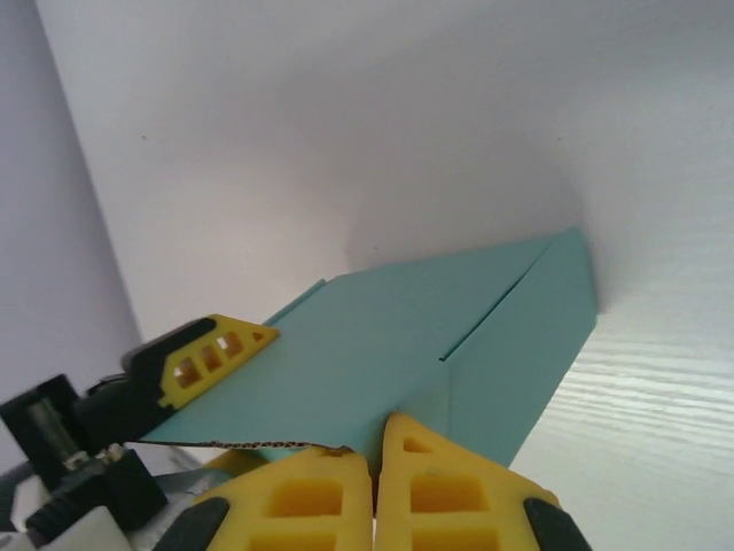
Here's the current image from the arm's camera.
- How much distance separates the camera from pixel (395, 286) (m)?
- 0.202 m, roughly.
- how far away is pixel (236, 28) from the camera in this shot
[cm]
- The depth is 29.3 cm.
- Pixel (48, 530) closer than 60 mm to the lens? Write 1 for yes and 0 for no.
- 0
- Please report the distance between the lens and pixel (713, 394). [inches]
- About 6.1 in.
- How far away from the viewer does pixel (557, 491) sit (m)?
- The depth is 0.215 m.
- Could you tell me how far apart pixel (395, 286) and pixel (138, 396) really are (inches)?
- roughly 4.4 in
